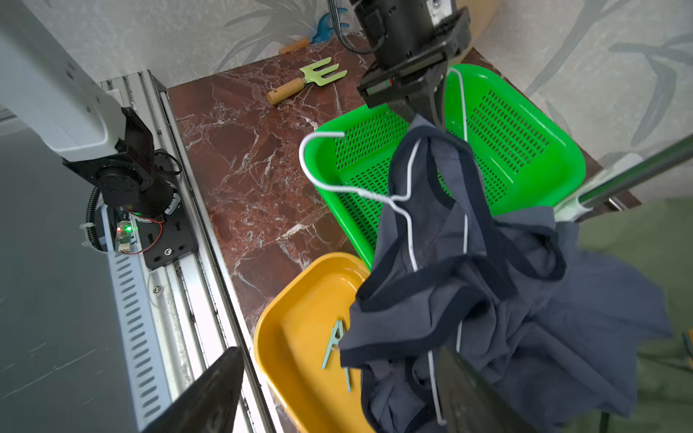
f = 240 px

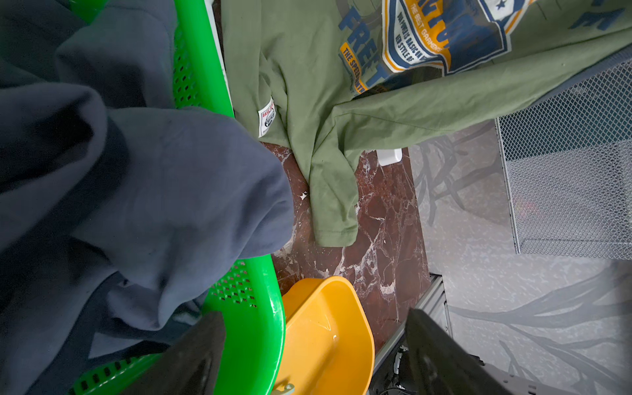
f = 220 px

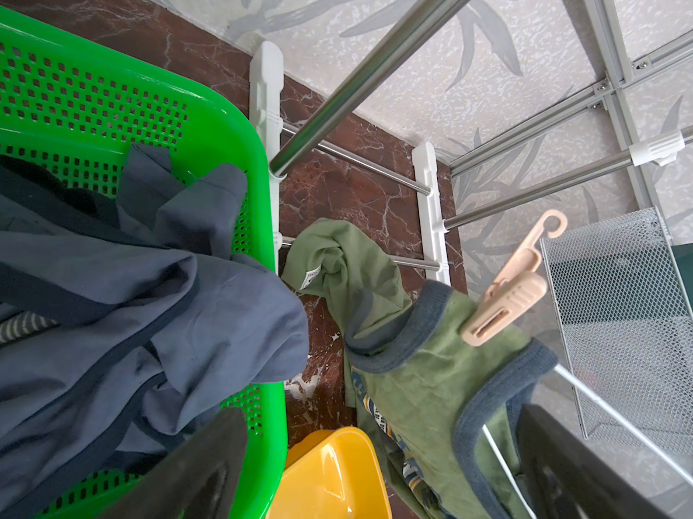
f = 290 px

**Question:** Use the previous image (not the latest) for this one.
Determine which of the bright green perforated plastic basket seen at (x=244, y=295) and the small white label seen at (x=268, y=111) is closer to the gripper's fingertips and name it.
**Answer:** bright green perforated plastic basket

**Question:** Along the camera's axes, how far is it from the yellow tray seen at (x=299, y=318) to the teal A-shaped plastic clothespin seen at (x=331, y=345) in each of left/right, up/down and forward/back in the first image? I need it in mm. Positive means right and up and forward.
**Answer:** (44, -26, -19)

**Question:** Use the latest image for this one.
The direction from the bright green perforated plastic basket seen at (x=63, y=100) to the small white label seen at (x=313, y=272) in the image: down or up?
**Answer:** down

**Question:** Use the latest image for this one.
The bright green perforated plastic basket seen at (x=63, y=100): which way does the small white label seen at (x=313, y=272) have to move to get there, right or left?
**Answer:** left

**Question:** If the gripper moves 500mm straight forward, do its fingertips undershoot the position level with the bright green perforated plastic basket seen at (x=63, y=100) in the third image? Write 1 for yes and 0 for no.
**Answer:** 0

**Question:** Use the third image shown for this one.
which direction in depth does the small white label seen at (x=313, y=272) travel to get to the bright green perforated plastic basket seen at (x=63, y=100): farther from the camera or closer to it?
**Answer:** closer

